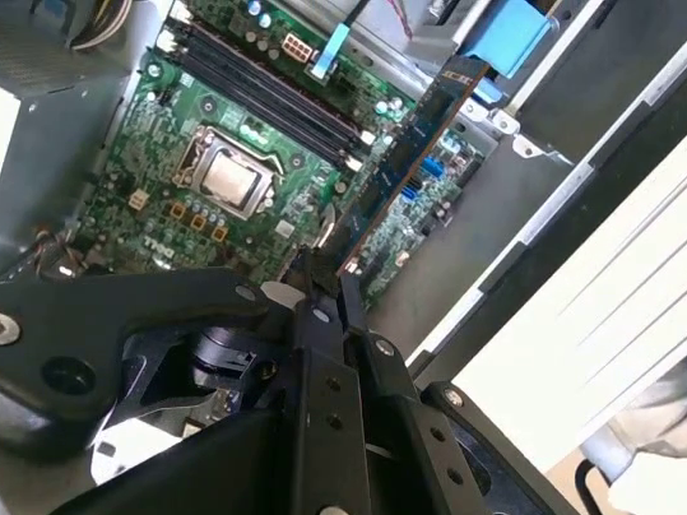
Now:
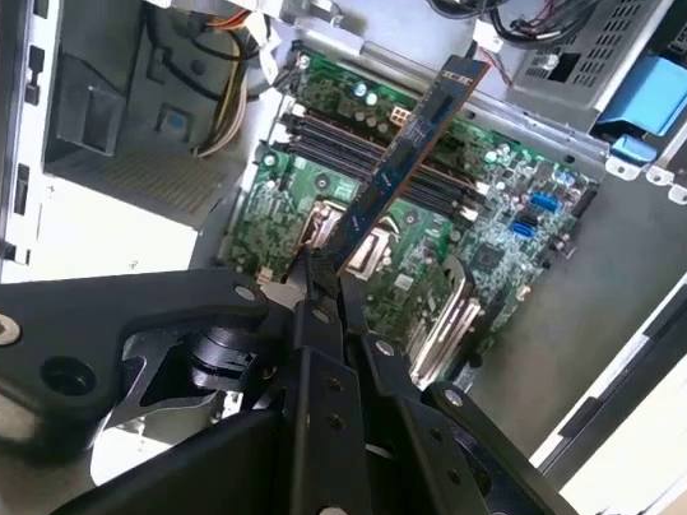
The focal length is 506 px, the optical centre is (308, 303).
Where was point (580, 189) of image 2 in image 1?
[466, 158]
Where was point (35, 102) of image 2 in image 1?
out of view
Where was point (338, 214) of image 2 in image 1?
[222, 143]
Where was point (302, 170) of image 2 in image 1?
[188, 88]
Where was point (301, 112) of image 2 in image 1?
[185, 18]
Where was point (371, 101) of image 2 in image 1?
[265, 23]
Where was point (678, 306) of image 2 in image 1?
[512, 263]
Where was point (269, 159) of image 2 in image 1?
[153, 70]
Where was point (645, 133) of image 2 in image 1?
[497, 75]
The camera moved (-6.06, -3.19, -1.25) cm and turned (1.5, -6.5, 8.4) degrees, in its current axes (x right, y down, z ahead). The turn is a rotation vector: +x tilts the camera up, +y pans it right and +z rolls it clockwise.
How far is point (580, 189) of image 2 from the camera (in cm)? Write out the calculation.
In image 1: (466, 158)
Lens distortion: small
Corrected for the turn = (466, 158) rotated by (-1.5, 6.5, -8.4) degrees = (507, 140)
Shift in x = 507 − 580 = -73 px
Pixels from centre = 507 − 308 = 199 px
Depth = (focal length × move right − pixels from centre × move ahead) / shift = (506 × (-6.06) − 199 × (-1.25)) / (-73) = (-3066.36 − (-248.75)) / (-73) = -2817.61 / (-73) = 38.6 cm
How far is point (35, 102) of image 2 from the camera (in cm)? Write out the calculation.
In image 1: out of view, so can't triangulate
Estimated depth ≈ 22.5 cm
